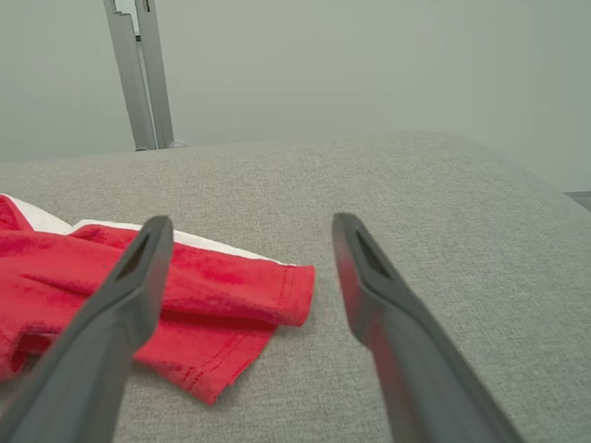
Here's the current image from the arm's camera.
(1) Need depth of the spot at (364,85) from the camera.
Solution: 28.5 inches
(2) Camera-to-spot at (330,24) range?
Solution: 25.7 inches
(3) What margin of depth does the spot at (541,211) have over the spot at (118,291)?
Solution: 10.9 inches
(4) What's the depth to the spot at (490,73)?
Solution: 29.4 inches
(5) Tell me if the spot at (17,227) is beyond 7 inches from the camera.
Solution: yes
